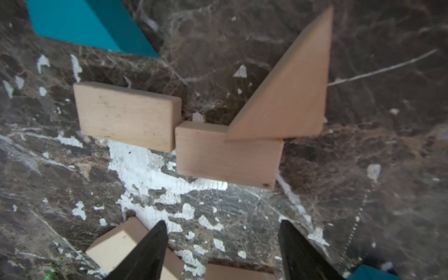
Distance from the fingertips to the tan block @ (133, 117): 8.1 centimetres.
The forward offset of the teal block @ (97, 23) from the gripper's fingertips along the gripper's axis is 1.1 centimetres.
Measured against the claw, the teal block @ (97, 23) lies left.
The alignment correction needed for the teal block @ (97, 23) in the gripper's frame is 5.0 centimetres left and 9.9 centimetres up.
